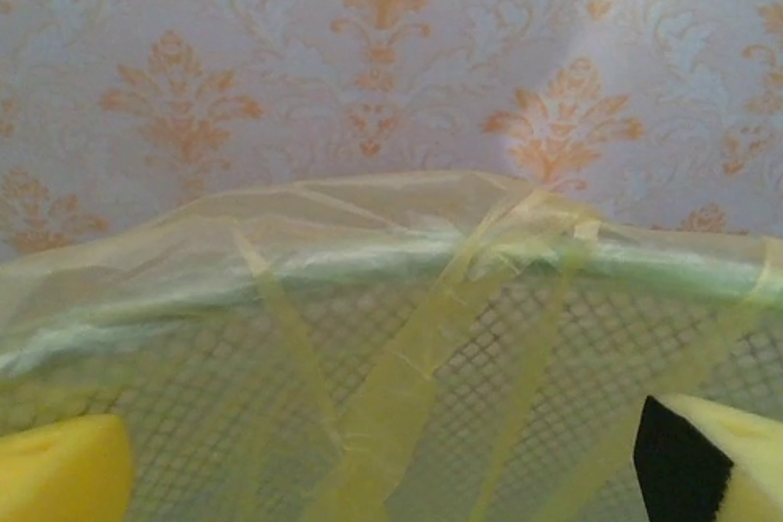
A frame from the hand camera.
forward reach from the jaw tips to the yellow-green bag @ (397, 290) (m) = 0.015
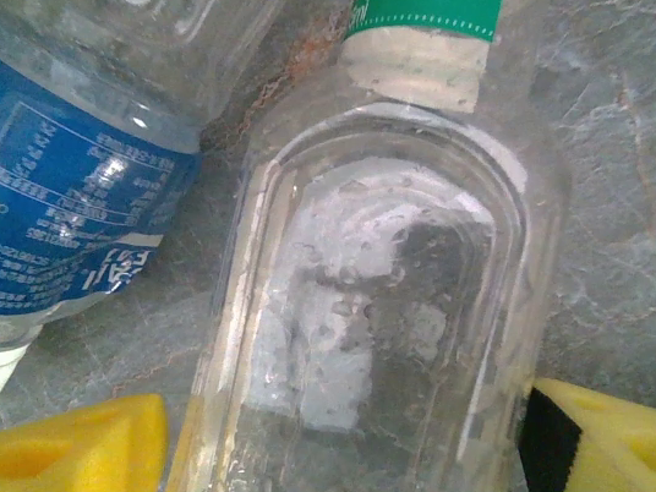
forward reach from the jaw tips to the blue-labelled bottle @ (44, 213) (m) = 0.014
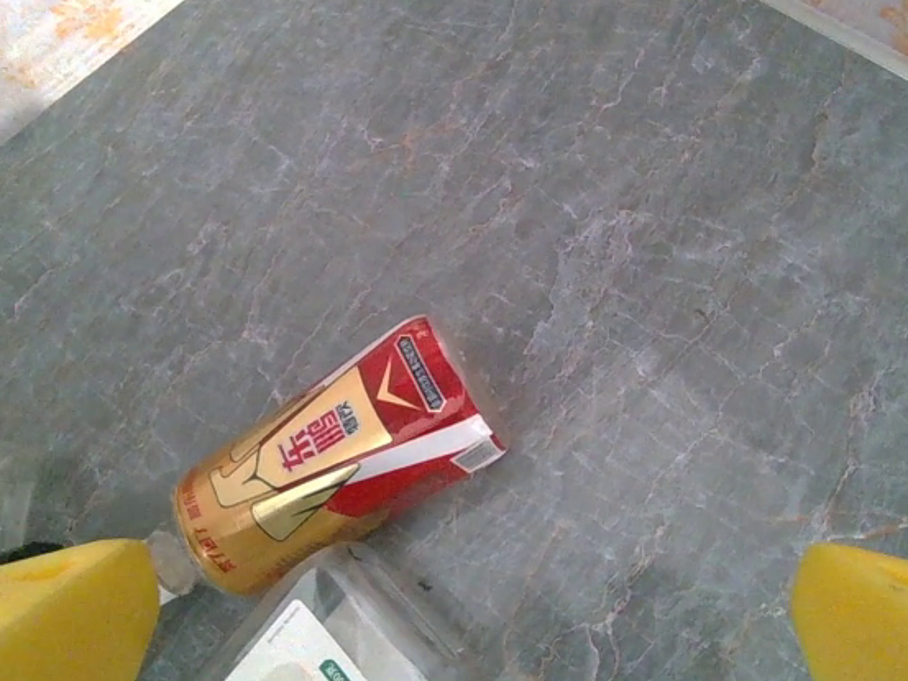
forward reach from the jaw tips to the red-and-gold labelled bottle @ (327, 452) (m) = 0.146
